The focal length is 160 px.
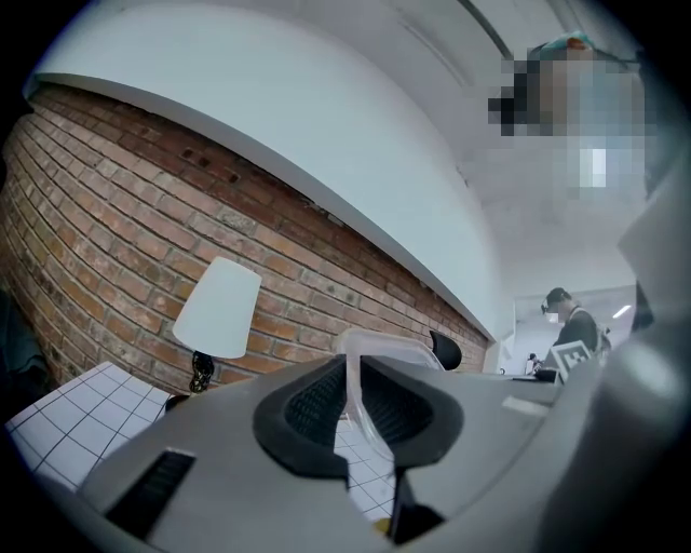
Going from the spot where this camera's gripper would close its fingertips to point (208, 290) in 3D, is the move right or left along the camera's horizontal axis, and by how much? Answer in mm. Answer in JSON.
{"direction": "left", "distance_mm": 262}

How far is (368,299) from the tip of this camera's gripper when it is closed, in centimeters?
55.1

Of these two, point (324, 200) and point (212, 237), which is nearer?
point (212, 237)

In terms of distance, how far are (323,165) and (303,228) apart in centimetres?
20.9

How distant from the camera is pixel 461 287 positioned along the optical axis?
90.2 cm

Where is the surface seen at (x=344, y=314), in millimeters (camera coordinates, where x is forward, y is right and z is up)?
(585, -9, -142)

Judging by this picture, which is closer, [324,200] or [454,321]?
[324,200]

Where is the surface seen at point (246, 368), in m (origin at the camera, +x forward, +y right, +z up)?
(0.383, -0.285, -0.264)

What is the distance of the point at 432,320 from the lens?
92.5 cm

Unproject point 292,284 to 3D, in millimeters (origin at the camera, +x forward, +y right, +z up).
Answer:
(489, -172, -27)

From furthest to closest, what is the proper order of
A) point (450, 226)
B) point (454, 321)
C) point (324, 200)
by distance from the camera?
point (454, 321) → point (450, 226) → point (324, 200)

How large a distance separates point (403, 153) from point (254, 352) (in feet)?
3.489

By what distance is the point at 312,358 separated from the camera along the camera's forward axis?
496mm

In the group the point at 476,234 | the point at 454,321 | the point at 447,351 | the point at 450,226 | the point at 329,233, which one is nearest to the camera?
the point at 329,233

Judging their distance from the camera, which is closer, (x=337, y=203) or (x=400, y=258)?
(x=337, y=203)

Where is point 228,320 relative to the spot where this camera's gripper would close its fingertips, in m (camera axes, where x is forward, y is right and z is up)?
(0.150, -0.230, -0.029)

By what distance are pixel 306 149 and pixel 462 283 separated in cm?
108.5

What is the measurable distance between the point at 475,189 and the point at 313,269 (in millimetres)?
2408

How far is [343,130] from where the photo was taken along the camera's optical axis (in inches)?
19.61

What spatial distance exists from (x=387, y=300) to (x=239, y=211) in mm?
656

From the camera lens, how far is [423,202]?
73.9 cm

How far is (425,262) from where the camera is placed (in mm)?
672

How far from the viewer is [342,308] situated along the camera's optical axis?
58.3 cm

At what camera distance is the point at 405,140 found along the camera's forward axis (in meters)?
0.758

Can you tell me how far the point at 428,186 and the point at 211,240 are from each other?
1.028 meters

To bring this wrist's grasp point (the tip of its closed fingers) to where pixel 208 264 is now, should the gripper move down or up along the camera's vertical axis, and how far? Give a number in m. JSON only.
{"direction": "up", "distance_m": 0.085}

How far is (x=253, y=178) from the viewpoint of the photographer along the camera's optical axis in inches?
17.37
